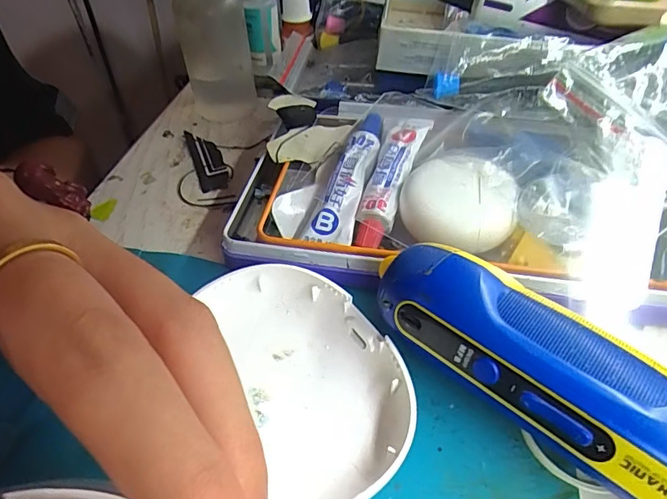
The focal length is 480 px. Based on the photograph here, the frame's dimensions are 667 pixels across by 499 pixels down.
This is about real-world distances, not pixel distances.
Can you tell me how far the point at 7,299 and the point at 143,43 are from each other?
0.622 metres

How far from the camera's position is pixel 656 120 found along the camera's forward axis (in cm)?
17.3

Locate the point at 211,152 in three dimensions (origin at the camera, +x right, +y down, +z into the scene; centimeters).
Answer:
(-6.5, -5.2, 25.5)

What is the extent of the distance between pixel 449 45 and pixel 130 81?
22.27 inches

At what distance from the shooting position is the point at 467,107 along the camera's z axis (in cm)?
22.7

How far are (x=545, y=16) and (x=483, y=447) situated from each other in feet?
0.712

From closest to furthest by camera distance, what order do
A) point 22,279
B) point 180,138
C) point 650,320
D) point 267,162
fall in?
point 22,279, point 650,320, point 267,162, point 180,138

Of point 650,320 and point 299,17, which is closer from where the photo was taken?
point 650,320

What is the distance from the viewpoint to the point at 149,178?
242 mm

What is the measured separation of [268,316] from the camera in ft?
0.581

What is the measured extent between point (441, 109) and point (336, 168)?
2.49 inches

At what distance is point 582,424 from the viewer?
0.377 ft

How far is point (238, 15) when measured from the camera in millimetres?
247

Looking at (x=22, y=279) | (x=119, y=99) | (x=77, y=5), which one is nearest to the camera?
(x=22, y=279)

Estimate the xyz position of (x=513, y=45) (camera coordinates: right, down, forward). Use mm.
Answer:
(82, -92, 217)

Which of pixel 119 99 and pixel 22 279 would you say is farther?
pixel 119 99

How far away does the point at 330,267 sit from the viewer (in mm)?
181

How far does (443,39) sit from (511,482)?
186 millimetres

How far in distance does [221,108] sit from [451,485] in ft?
0.761

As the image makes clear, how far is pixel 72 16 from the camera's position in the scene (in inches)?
23.84

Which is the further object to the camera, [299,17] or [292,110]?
[299,17]

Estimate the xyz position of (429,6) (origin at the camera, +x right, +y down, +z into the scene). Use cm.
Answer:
(5.9, -15.0, 29.5)

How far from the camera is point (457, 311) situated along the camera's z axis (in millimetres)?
132
